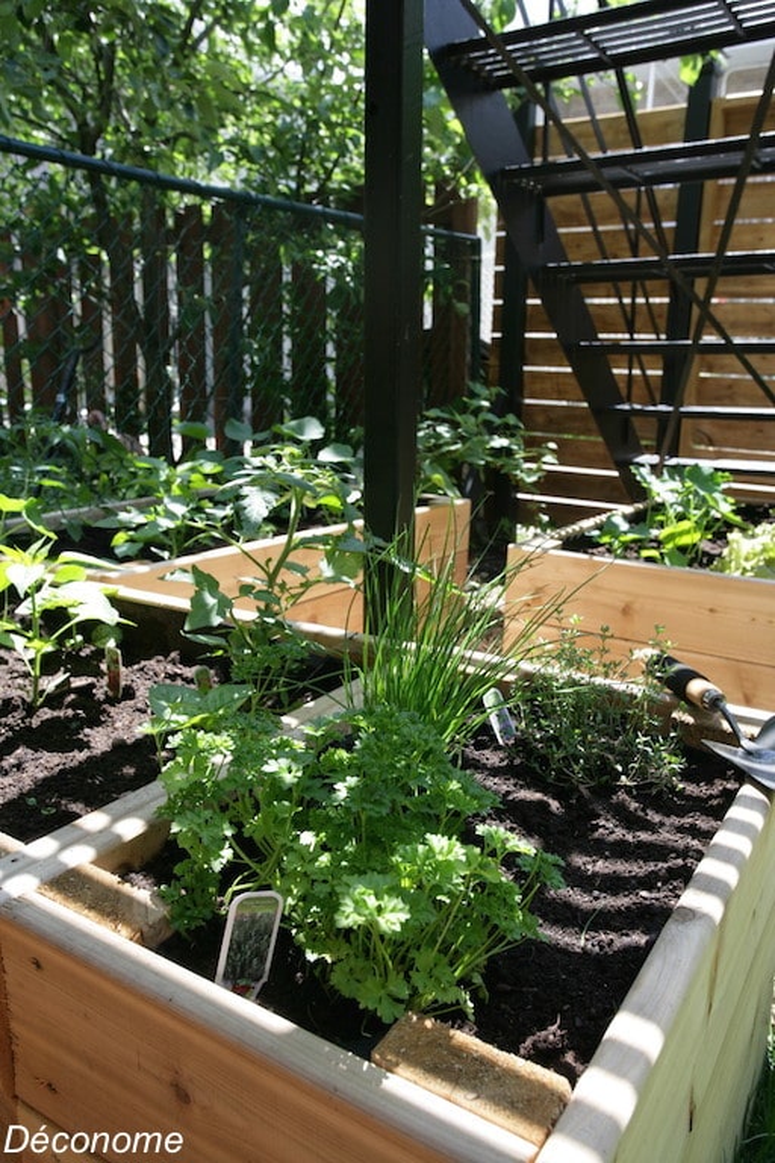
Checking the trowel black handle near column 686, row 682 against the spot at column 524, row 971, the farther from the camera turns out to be the trowel black handle near column 686, row 682.
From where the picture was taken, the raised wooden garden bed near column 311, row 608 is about 2.67 meters away.
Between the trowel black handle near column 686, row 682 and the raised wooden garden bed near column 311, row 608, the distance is 1.05 meters.
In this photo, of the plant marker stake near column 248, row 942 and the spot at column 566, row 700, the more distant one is the spot at column 566, row 700.
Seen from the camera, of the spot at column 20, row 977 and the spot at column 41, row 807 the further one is the spot at column 41, row 807.
